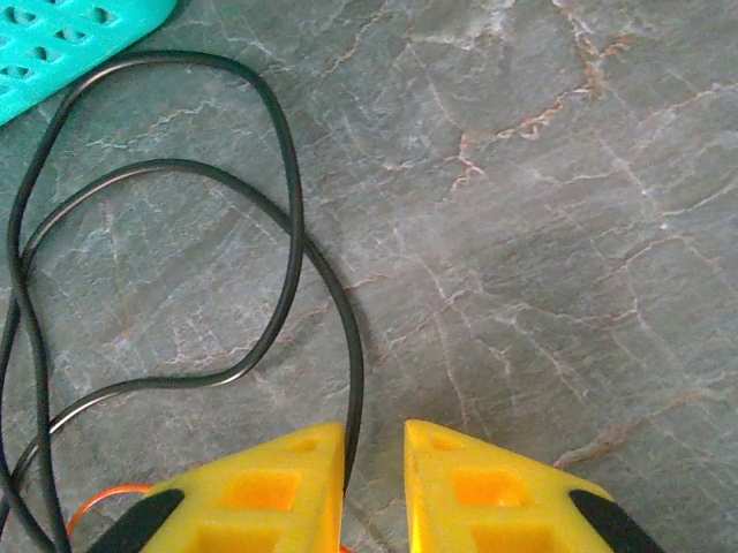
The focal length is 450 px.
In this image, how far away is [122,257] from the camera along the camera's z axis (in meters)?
0.135

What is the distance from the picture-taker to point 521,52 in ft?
0.324

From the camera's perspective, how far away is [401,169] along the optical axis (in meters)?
0.107

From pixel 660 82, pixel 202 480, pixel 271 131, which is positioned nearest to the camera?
pixel 202 480

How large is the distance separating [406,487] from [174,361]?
7.4 centimetres

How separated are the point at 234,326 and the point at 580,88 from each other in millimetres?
101

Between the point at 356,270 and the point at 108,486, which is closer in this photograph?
the point at 356,270

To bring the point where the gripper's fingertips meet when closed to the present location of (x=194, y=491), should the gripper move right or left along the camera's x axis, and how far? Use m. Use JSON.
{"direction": "left", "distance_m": 0.026}

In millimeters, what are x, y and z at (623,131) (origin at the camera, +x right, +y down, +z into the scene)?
(51, -29, 92)

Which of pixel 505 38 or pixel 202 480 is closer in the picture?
pixel 202 480

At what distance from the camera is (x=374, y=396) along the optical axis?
0.108m

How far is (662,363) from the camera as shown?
0.290 feet

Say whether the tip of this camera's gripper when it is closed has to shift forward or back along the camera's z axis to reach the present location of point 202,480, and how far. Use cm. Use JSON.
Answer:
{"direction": "back", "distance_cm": 2.7}

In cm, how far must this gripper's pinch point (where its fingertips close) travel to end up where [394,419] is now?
1.4

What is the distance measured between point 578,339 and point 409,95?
67 mm

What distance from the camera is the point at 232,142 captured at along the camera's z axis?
123mm

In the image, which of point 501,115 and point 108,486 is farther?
point 108,486

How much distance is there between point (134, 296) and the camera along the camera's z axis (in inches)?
5.24

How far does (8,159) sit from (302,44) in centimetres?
11.5

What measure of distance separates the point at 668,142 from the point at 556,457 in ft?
0.224

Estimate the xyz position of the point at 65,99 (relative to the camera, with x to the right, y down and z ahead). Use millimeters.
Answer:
(-96, -54, 140)

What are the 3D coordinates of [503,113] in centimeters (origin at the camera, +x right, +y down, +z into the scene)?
(2.9, -3.5, 10.0)

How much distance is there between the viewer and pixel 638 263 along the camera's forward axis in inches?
3.55

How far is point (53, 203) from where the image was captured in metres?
0.146

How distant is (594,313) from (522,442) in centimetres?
3.1

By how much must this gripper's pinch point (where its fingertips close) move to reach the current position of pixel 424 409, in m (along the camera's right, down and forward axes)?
(0.011, -0.004, 0.010)

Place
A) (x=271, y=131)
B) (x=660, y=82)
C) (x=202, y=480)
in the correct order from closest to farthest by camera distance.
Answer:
(x=202, y=480)
(x=660, y=82)
(x=271, y=131)
